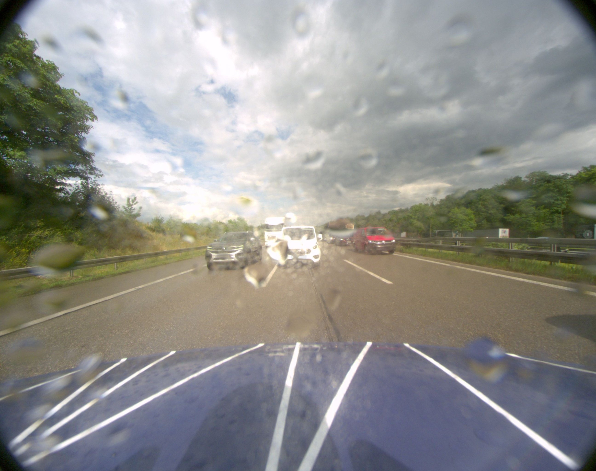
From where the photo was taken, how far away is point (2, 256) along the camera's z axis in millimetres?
8528

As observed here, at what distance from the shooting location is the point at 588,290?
5.53 feet

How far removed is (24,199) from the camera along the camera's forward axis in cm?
1211

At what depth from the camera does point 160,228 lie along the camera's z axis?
2631cm

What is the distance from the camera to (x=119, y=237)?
16889mm

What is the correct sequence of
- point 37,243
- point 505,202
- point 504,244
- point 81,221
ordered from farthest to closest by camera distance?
point 505,202 → point 81,221 → point 37,243 → point 504,244

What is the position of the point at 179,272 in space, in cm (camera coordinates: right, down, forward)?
(-584, 167, 1022)

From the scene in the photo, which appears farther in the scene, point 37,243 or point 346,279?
point 37,243

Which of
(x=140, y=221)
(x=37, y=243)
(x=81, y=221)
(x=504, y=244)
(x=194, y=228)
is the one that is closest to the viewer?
(x=504, y=244)

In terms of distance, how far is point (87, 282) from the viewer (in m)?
8.15

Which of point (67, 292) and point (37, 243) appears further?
point (37, 243)

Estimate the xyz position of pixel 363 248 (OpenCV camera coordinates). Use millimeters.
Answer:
(4652, 802, 15143)

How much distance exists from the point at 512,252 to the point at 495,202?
265 ft

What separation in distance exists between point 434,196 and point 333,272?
67.1 meters

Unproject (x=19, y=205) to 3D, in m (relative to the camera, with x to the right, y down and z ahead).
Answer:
(-13.39, -1.52, 10.01)

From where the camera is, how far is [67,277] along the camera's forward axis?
817cm

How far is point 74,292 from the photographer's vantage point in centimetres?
685

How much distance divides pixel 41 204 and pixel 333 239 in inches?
1121

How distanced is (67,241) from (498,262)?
858 inches

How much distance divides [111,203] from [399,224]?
268 feet

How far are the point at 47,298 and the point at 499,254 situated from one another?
15592 mm

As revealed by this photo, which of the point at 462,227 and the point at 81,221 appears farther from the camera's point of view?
the point at 462,227

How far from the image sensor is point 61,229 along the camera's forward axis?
11.9 meters
